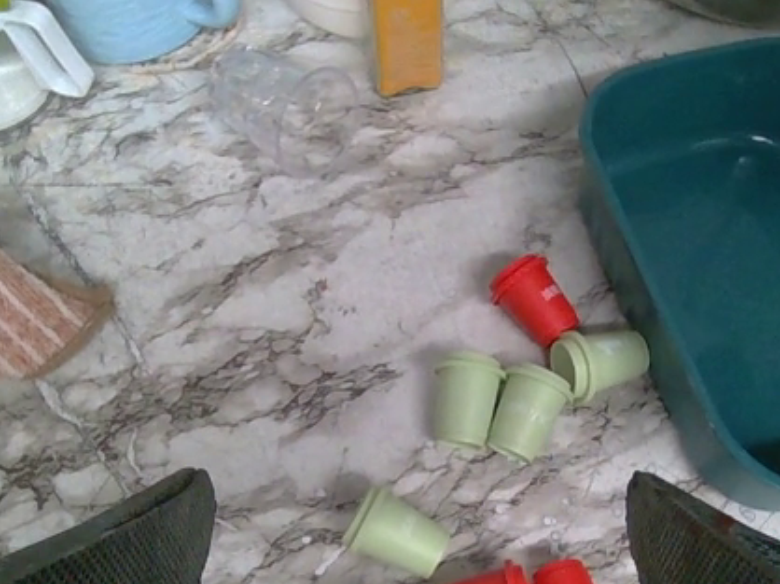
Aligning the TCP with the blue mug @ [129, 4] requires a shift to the left.
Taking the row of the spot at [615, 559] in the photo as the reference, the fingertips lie above it.
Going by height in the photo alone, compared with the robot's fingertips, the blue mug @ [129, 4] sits higher.
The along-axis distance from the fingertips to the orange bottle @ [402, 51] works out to 13.6 in.
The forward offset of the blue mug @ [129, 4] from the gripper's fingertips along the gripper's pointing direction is 14.6 in.
